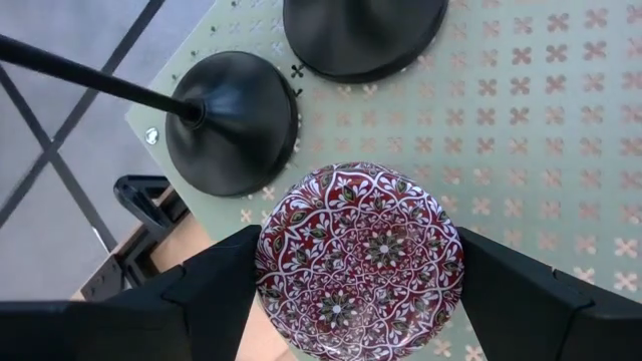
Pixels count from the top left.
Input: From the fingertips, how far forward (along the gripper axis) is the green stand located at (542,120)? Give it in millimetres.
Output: about 19 mm
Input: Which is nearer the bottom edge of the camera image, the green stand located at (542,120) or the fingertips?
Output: the fingertips
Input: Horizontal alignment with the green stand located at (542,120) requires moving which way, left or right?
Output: right
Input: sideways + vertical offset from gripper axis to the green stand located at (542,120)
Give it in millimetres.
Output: right by 67 mm, up by 37 mm
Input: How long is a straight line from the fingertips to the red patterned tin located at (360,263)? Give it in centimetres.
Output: about 1.8 cm
